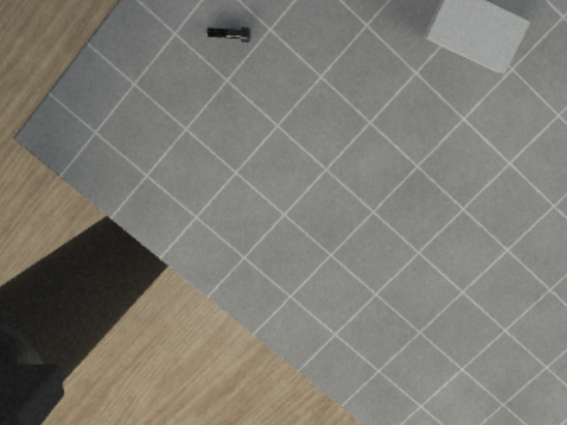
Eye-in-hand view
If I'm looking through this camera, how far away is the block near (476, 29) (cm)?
Around 33.5 cm.
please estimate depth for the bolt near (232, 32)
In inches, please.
About 14.9 in from the camera.
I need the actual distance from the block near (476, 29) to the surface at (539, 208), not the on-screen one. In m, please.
Roughly 0.130 m.
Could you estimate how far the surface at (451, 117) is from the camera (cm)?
That's 38.0 cm.
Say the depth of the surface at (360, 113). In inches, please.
Estimated at 15.3 in.
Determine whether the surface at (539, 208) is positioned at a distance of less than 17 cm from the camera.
No
